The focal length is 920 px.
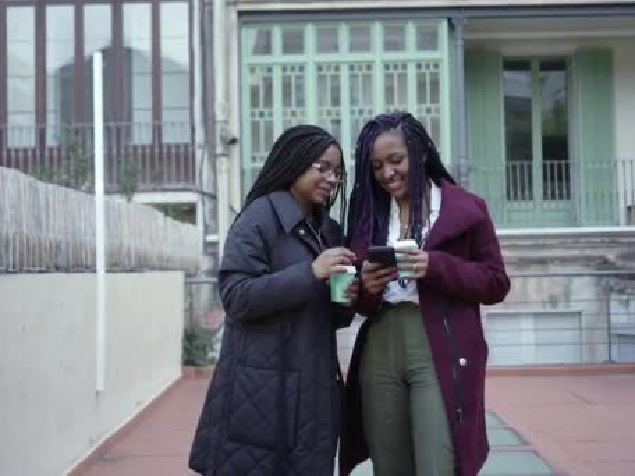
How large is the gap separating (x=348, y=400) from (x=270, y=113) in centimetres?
1080

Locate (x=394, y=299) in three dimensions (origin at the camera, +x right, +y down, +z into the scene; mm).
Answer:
(261, 209, 3109)

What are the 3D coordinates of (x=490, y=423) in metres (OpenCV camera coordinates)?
(1.30, 1.40, 6.92)

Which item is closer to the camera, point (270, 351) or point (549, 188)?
point (270, 351)

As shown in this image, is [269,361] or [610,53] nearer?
[269,361]

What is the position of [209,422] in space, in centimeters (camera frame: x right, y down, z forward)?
(-34, 58, 291)

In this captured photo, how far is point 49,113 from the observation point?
1383cm

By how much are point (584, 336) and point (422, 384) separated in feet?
31.2

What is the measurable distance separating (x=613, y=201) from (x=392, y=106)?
3.84 metres

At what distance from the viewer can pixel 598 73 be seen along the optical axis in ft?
48.8

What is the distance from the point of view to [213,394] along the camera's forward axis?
9.58 feet

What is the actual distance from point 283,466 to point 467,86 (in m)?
12.8

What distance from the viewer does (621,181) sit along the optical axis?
14.5 metres

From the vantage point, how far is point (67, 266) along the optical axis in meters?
5.66

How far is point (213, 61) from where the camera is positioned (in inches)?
533

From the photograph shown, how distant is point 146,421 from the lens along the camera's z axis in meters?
7.24

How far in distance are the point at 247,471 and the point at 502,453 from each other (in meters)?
3.45

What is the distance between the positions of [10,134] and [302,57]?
4529mm

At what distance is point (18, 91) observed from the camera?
1382 centimetres

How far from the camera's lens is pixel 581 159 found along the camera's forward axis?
14.7 metres
